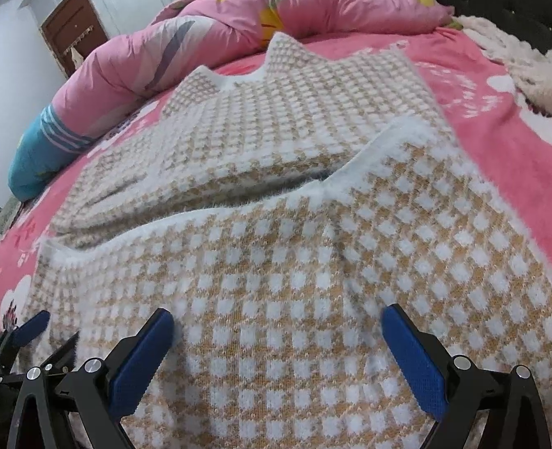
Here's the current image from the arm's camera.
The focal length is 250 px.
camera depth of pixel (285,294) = 0.107 m
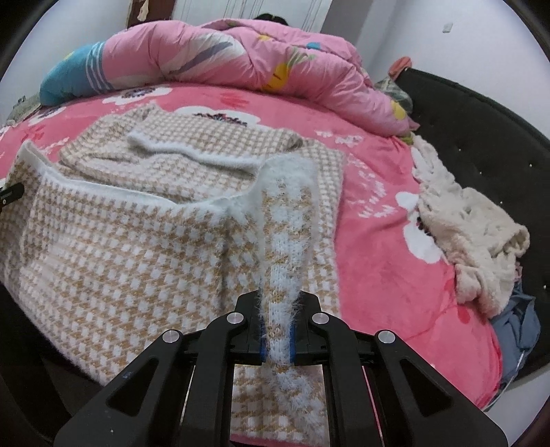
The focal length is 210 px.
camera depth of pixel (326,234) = 0.204 m
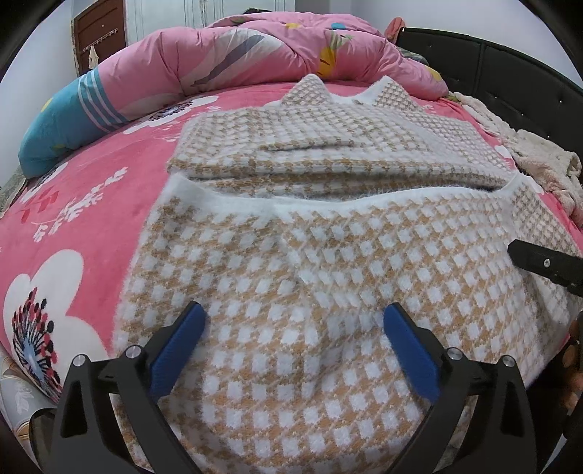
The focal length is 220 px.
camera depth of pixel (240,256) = 0.116 m
